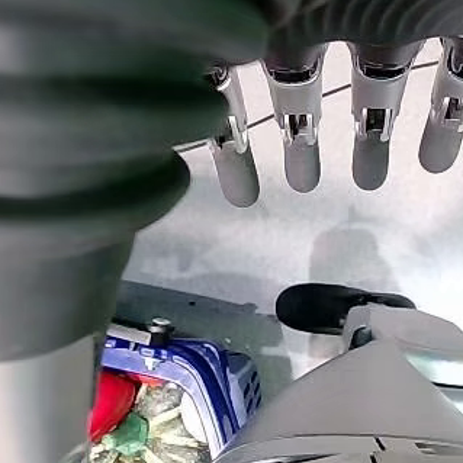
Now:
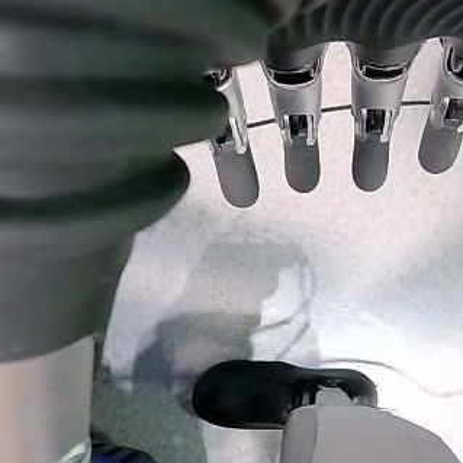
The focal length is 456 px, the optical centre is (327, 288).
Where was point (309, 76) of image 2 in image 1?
on the gripper
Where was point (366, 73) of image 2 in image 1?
on the gripper
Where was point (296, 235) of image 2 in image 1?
[346, 190]
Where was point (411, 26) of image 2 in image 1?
on the gripper
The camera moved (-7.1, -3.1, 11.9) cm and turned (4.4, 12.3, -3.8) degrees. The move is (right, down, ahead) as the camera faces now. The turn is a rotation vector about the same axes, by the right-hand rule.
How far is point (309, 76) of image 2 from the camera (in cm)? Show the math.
Match in image 1: it moves with the camera, so can't triangulate
Depth: about 14.5 cm
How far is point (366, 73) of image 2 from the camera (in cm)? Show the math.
Match in image 1: it moves with the camera, so can't triangulate
Depth: about 13.7 cm
